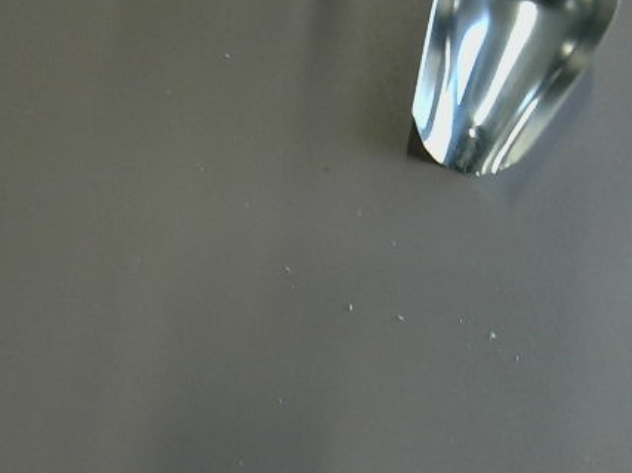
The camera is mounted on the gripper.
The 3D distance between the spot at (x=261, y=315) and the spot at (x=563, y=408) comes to 17.5 cm.
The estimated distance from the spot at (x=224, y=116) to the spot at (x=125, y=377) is 16.7 cm.
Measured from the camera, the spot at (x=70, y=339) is 39.8 cm away.
